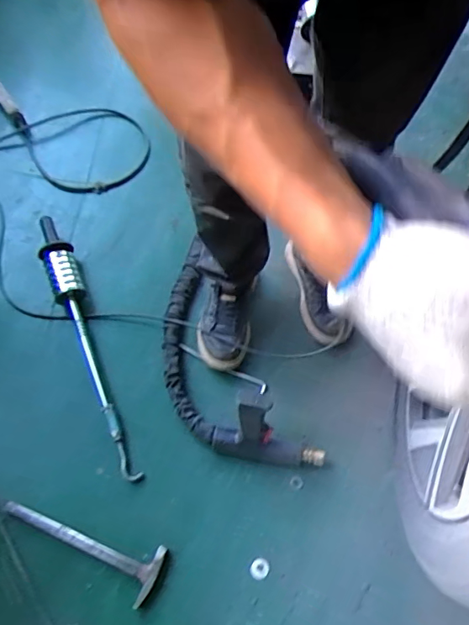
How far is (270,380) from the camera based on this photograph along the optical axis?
1.013m

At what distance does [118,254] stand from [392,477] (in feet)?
2.483

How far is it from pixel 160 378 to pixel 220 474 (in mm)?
223

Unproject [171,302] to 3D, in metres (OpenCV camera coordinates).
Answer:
(-0.135, -0.021, 1.075)

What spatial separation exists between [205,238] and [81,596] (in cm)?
63.1

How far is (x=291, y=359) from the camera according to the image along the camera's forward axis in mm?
1034

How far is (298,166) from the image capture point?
0.259 m

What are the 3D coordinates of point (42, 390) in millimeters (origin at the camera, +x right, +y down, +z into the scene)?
(-441, 178, 1145)

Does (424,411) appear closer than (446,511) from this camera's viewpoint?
No

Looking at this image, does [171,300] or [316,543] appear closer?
[316,543]

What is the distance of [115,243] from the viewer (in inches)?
46.61

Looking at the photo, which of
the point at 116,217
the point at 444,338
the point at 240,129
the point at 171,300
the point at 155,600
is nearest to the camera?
the point at 444,338

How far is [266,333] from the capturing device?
1065 mm

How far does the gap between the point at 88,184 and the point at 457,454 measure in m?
0.955

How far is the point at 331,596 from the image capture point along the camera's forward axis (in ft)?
2.795

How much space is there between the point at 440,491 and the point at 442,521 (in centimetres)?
4.7

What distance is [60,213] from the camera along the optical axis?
1.152 meters

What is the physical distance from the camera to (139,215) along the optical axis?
1.230 m

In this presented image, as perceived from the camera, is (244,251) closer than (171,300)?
Yes

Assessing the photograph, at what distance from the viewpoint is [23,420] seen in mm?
1119

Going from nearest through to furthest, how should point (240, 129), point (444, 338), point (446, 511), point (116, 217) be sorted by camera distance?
point (444, 338)
point (240, 129)
point (446, 511)
point (116, 217)

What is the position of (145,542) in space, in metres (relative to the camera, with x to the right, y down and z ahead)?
(-0.155, 0.402, 0.873)

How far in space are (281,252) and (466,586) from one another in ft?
2.422
